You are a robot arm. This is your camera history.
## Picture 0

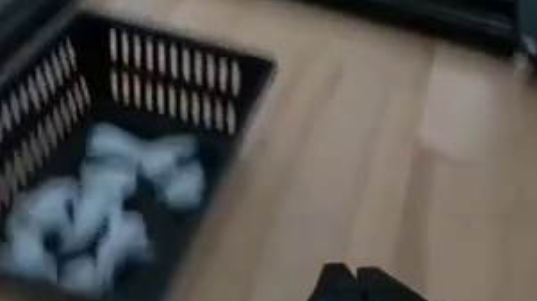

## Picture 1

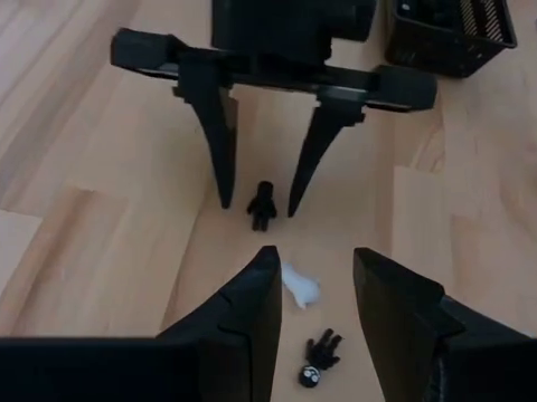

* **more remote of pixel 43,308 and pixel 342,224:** Pixel 342,224.
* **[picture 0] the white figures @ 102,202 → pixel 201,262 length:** 55 mm.
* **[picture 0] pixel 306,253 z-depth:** 280 mm.
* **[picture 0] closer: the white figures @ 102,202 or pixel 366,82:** The white figures @ 102,202.
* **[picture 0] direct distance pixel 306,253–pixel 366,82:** 145 mm.
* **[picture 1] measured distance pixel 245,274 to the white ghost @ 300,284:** 153 mm.
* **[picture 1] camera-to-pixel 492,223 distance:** 272 mm.
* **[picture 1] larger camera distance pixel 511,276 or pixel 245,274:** Pixel 511,276.
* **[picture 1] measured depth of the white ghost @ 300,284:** 231 mm.
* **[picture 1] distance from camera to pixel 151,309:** 221 mm.
